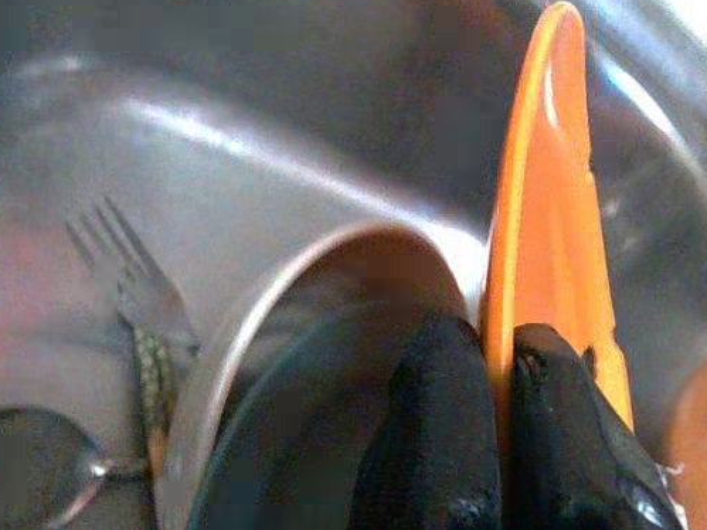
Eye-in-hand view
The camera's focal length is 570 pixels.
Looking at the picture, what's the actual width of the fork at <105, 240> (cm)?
About 1.9cm.
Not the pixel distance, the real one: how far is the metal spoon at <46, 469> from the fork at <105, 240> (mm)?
About 88mm.
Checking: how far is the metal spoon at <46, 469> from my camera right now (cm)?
About 17.1cm.
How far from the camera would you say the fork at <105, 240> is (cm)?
About 21.6cm.
